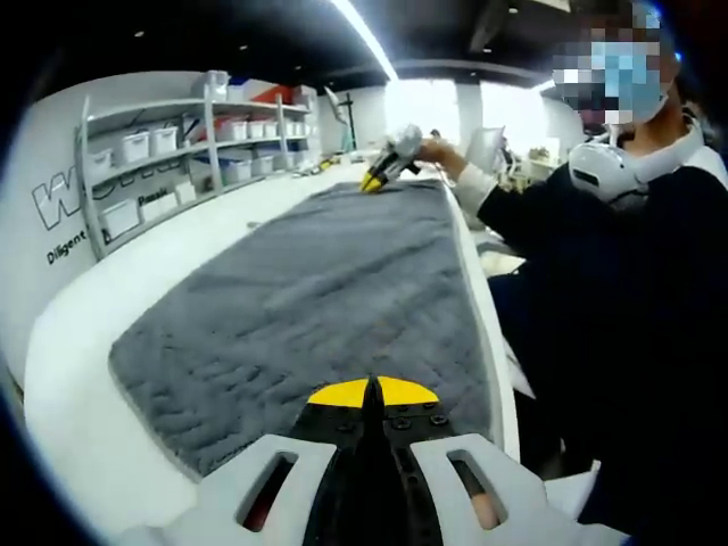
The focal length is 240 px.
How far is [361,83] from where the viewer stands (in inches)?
178.58

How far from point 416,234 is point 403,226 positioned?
3.2 cm

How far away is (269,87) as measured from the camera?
3.303m

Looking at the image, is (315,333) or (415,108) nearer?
(315,333)

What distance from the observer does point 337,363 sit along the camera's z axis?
0.135 m

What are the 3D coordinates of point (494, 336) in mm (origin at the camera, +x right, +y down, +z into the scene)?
(83, 42, 140)

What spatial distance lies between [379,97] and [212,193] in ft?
15.117

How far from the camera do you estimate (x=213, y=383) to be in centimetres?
11.8

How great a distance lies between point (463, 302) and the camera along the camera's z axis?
17.3cm

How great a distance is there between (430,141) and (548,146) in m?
5.103

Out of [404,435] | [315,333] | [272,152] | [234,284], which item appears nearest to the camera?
[404,435]

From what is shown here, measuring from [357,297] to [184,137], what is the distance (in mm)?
3369

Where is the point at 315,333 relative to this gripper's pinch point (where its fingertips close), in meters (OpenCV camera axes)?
(-0.033, -0.008, 0.034)

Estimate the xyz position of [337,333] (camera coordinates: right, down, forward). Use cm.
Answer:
(-2.1, 4.1, 15.7)

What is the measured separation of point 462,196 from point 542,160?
4.716m

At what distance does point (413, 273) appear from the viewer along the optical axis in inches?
8.46

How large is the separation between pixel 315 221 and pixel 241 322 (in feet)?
0.793

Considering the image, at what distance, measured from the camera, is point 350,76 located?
4.098 meters

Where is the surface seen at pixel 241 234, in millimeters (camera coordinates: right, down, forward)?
(-223, -66, 379)

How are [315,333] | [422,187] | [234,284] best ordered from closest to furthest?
1. [315,333]
2. [234,284]
3. [422,187]

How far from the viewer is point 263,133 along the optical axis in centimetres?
278.7

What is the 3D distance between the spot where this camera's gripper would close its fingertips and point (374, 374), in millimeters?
9

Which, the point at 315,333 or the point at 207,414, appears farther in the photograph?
the point at 315,333

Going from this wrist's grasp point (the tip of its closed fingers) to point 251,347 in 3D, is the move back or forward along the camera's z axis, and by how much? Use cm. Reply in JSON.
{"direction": "forward", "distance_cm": 2.4}

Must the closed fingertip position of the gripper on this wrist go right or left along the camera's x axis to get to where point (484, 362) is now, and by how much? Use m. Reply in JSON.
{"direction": "right", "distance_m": 0.070}

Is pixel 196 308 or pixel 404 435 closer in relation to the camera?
pixel 404 435

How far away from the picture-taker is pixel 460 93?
159.31 inches
